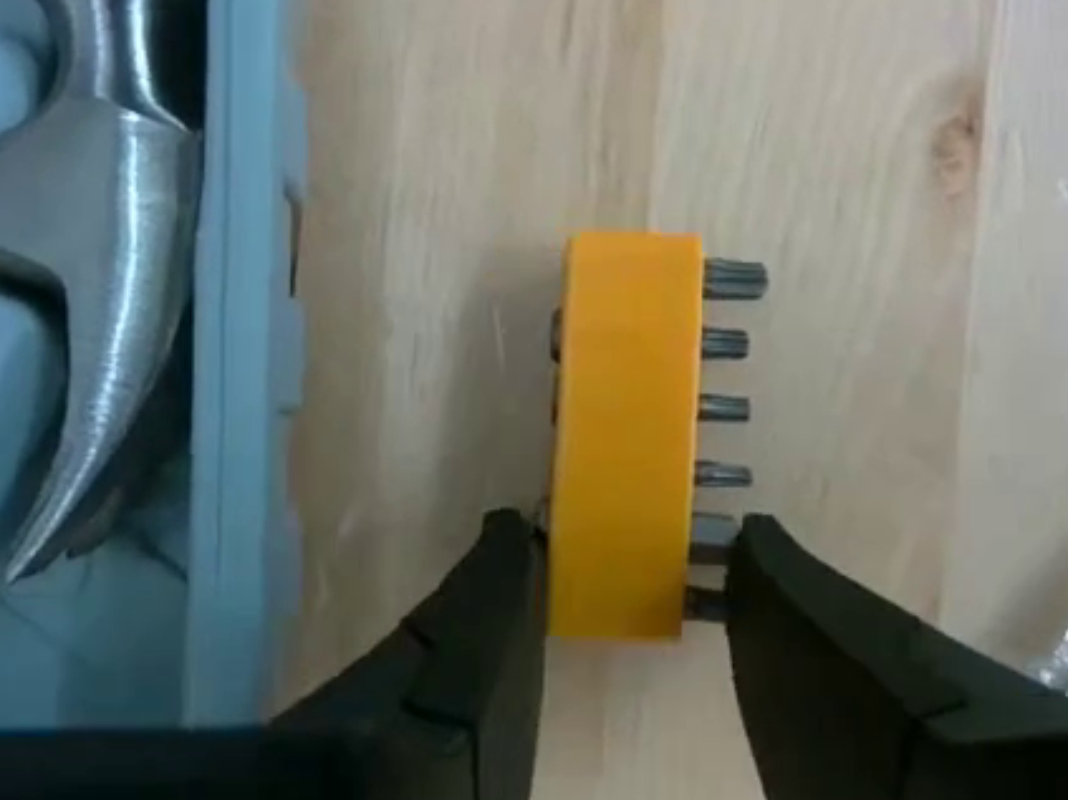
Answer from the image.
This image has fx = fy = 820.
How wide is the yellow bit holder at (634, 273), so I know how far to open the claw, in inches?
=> 0.6 inches
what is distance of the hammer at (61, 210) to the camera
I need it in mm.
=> 87 millimetres
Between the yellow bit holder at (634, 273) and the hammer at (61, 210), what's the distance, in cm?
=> 6.3 centimetres
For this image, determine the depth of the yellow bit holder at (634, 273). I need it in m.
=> 0.098 metres
